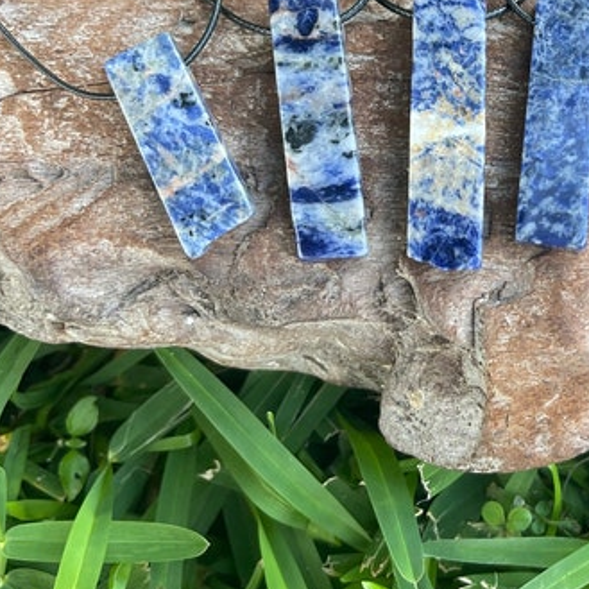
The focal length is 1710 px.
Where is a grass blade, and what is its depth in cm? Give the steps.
Pixel: (260, 448)
Edges: (160, 349), (364, 546)
Span in the image = sqrt((364 - 160)^2 + (546 - 349)^2) = 284 px
True span: about 5.1 cm
Depth = focal length * true span / span in the image = 1710 * 5.1 / 284 = 30.7 cm
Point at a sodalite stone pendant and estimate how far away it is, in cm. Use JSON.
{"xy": [446, 124], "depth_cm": 27.4}
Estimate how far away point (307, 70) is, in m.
0.276
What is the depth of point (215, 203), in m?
0.273
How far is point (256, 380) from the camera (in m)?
0.320
